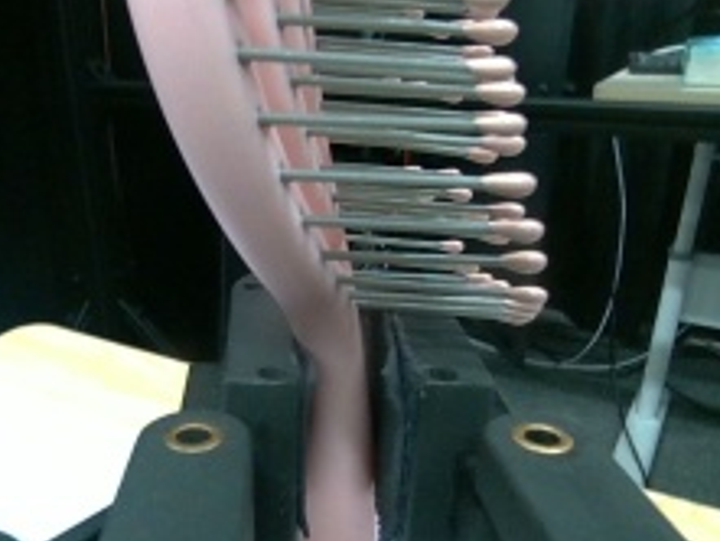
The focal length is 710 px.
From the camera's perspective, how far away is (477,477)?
0.252 ft

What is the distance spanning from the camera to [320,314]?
8.7 cm

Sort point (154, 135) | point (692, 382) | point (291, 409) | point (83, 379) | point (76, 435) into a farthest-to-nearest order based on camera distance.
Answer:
point (692, 382) → point (154, 135) → point (83, 379) → point (76, 435) → point (291, 409)

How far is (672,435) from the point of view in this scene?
158.0 cm

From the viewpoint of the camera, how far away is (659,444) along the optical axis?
5.072 feet

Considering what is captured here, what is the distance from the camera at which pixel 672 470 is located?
146.7 cm

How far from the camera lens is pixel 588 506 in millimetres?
65

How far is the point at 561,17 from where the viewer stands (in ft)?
4.37

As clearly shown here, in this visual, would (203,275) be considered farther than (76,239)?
Yes

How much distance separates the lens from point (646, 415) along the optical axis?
154.6 centimetres

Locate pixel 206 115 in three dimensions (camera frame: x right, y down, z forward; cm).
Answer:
(-1.6, -1.6, 7.1)

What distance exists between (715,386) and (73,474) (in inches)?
68.75

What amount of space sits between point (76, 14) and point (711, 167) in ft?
3.78

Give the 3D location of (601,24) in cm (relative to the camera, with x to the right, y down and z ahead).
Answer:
(47.3, -48.9, 151.1)

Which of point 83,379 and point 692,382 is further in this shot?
point 692,382

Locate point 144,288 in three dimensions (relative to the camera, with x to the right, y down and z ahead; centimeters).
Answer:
(-46.1, 3.8, 147.0)

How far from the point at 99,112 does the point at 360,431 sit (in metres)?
1.30

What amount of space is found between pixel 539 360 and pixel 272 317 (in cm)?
179.4

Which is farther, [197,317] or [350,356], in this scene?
[197,317]

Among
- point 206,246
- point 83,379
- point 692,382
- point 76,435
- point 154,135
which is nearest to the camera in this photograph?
point 76,435

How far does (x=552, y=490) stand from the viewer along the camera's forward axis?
0.07 metres

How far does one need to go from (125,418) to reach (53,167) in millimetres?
1055

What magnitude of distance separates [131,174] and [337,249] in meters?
1.37
